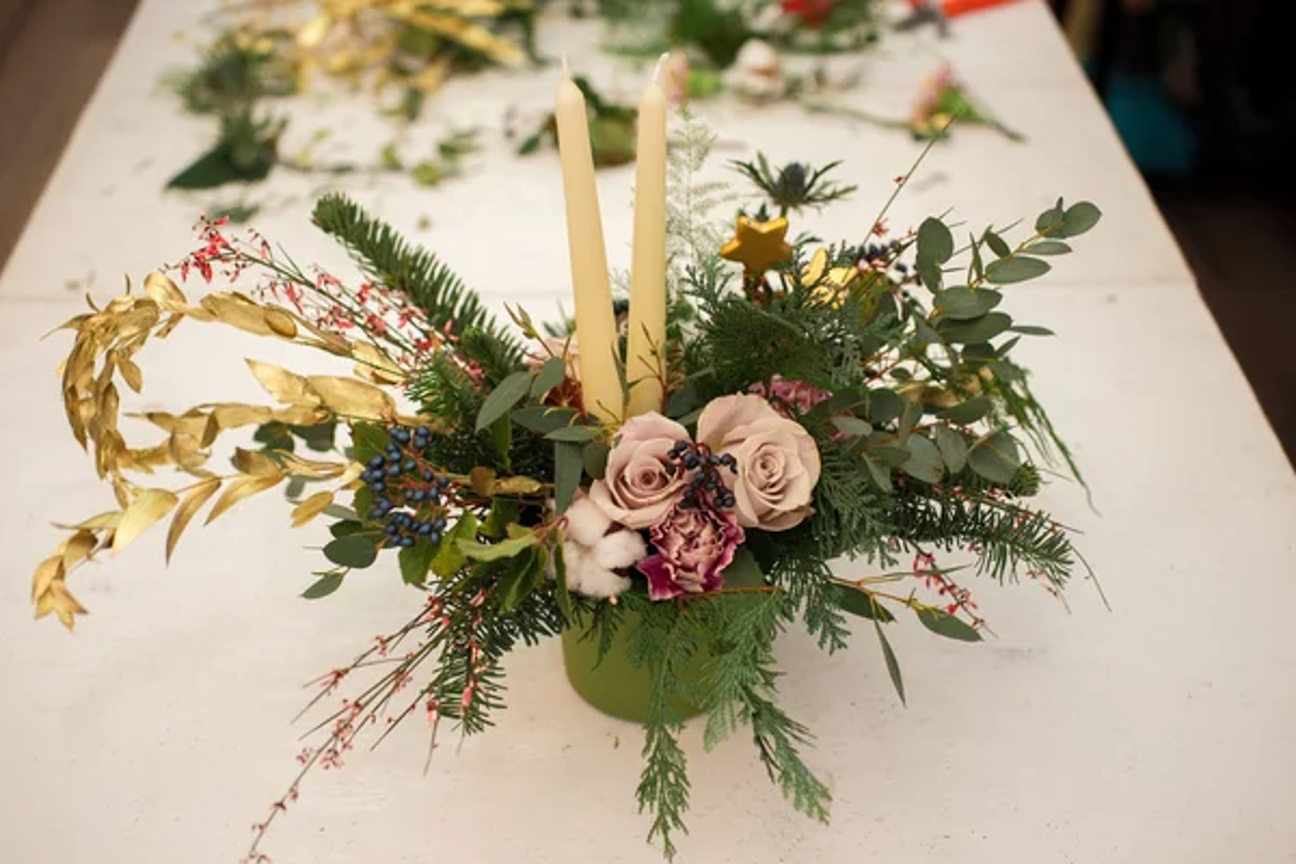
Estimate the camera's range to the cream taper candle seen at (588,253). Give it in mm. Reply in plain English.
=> Judging by eye, the cream taper candle seen at (588,253) is 1044 mm from the camera.
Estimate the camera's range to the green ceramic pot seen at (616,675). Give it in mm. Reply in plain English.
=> Judging by eye, the green ceramic pot seen at (616,675) is 1181 mm from the camera.
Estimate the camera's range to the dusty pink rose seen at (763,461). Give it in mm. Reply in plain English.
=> Judging by eye, the dusty pink rose seen at (763,461) is 1068 mm from the camera.
